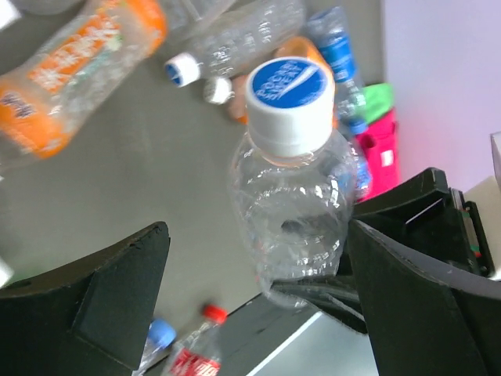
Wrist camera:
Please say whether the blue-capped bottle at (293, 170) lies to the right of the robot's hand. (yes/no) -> Yes.
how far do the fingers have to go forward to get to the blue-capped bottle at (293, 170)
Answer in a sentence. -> To be level with the blue-capped bottle at (293, 170), the gripper must still advance 1.2 centimetres.
